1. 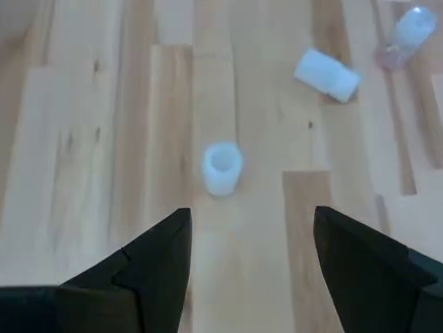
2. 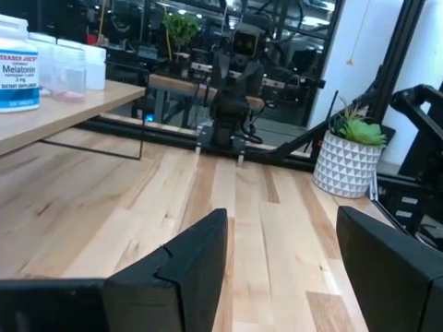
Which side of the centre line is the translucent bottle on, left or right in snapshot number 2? Left.
